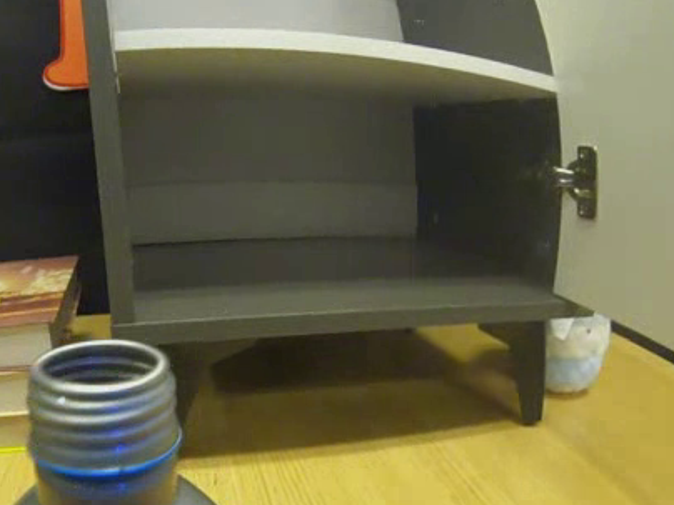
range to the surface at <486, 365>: 59.0 cm
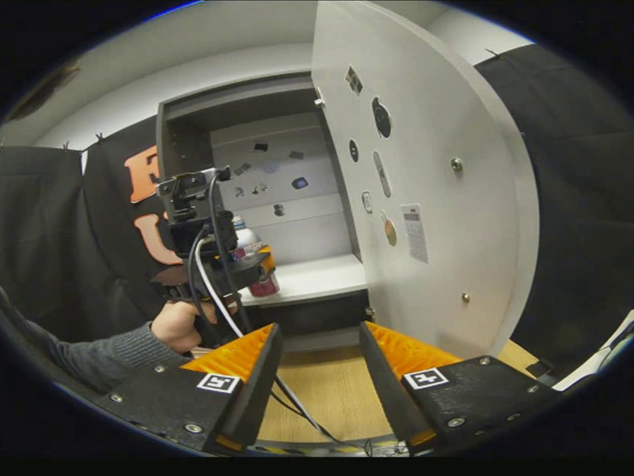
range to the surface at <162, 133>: 45.3 cm
